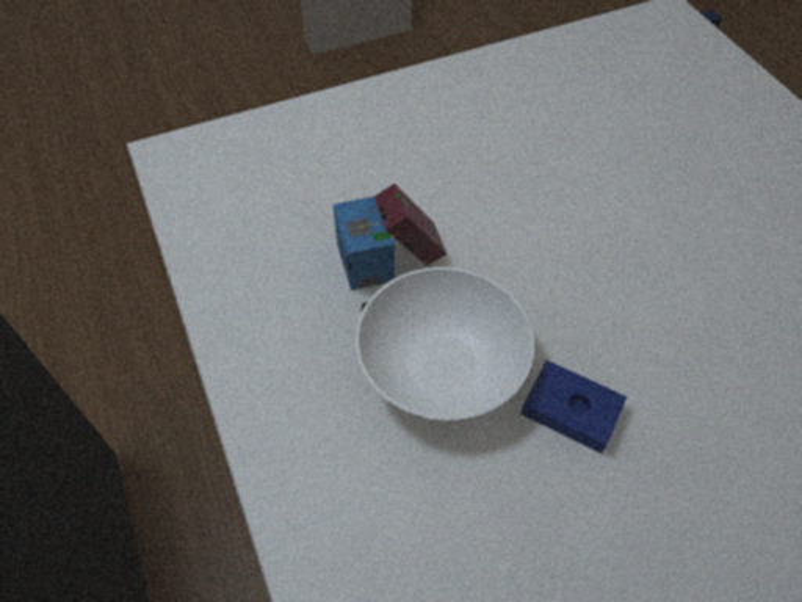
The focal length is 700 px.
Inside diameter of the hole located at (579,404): 2.2 cm
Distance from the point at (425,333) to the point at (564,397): 15.9 cm
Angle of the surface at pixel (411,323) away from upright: 50 degrees
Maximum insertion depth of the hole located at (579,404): 1.2 cm
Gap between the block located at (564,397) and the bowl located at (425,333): 2.0 cm
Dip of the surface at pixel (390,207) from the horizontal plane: 32 degrees
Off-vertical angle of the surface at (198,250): 90 degrees
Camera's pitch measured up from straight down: 35 degrees
